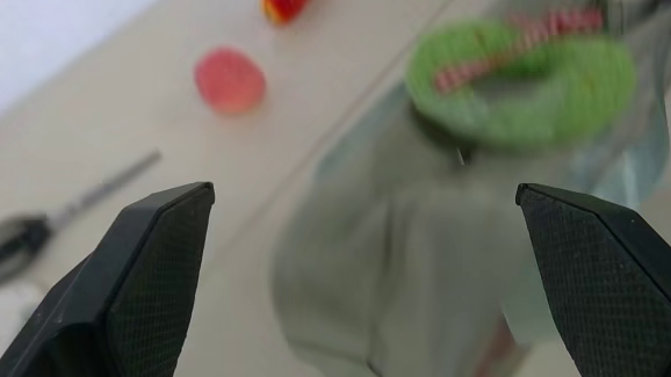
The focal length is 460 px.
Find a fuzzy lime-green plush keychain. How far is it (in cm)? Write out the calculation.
Location: (563, 86)
Endpoints: (408, 72), (628, 101)
Apparent span = sqrt((628 - 408)**2 + (101 - 72)**2) = 222 px
Real span ~ 8.5 cm
Distance from the camera = focal length * real span / apparent span = 460 * 8.5 / 222 = 17.6 cm
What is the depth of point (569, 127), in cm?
16.5
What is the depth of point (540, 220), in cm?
9.4
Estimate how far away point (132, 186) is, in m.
0.41
